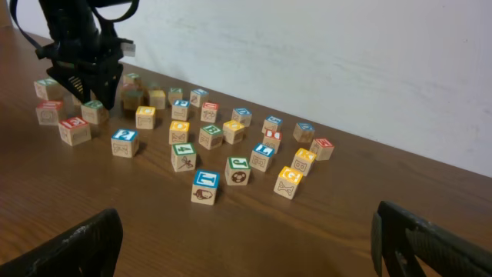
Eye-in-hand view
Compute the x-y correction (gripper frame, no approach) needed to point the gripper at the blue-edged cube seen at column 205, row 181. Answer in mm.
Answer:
left: 49, down: 111
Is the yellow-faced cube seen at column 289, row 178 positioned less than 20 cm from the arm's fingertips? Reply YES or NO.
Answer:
NO
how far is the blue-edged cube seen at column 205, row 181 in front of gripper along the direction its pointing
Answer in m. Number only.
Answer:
0.191
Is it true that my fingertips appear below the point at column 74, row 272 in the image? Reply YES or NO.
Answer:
NO
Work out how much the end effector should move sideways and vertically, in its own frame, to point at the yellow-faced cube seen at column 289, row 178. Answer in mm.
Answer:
right: 64, down: 130
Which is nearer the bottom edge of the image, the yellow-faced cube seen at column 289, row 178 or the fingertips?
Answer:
the fingertips
